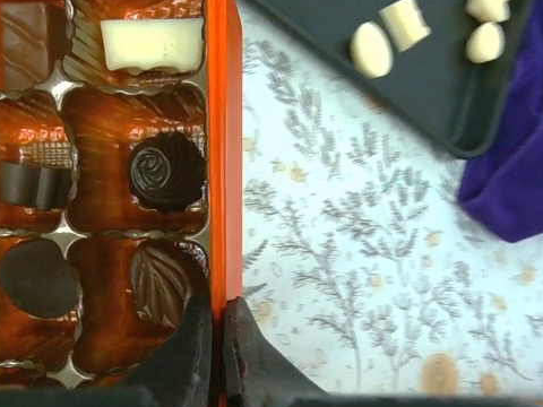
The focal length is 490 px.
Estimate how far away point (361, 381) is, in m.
0.343
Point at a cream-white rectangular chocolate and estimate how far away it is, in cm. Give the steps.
Position in the image: (149, 44)
Endpoints: (152, 19), (153, 69)
Apparent size = sqrt((153 - 152)^2 + (69 - 19)^2) = 50 px
True size ≈ 1.6 cm
Distance from the camera = focal length * true size / apparent size = 490 * 1.6 / 50 = 15.7 cm
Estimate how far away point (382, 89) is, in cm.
35.2
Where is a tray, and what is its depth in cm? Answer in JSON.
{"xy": [442, 92], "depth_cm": 40.0}
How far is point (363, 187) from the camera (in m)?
0.359
